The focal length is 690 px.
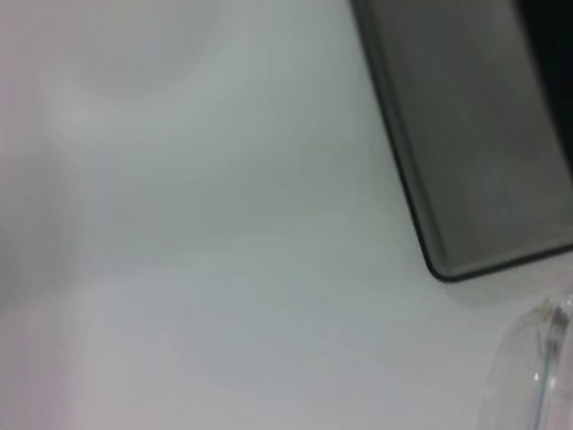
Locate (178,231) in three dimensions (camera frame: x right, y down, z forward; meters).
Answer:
(-0.042, 0.006, 0.273)

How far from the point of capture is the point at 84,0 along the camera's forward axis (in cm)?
29.8

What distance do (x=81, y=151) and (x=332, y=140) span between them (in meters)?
0.102

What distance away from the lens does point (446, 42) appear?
26.5 cm

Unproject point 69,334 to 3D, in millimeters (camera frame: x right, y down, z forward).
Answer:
(-84, 46, 273)

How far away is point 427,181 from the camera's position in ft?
0.845

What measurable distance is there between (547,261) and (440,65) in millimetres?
83

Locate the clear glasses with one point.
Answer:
(542,385)

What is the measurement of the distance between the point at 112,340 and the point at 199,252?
47 millimetres

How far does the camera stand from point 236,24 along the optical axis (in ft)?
0.930

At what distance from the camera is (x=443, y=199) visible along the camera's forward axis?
0.838 ft

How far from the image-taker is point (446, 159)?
0.258 meters

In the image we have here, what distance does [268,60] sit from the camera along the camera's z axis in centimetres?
27.8

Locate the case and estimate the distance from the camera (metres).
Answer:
(488, 103), 0.258 metres

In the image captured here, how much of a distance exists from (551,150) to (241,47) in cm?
12.7

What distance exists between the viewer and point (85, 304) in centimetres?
27.4
